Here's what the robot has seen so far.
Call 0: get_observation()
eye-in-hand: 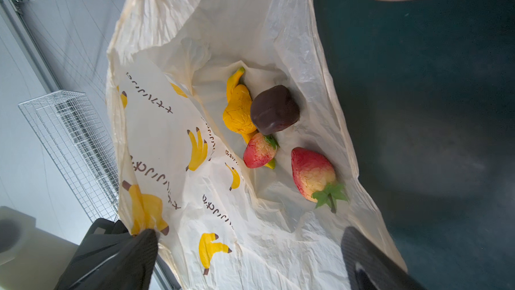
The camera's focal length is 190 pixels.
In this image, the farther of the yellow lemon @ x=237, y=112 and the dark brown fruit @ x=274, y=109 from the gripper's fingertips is the yellow lemon.
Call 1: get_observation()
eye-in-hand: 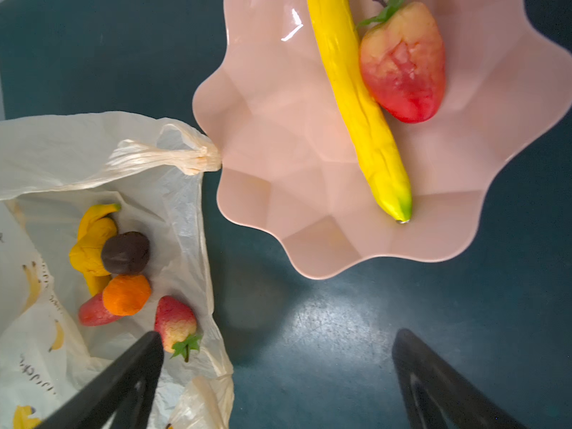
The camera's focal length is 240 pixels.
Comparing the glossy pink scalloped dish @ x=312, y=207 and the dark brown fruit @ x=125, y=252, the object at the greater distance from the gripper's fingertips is the dark brown fruit.
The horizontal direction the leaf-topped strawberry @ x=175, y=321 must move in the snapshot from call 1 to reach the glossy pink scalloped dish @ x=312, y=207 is right.
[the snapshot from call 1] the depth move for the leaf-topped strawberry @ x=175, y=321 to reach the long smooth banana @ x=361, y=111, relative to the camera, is closer
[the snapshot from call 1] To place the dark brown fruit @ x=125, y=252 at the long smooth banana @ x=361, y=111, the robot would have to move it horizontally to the right in the image.
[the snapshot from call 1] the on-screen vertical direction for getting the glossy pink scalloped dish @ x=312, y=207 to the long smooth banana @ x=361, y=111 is up
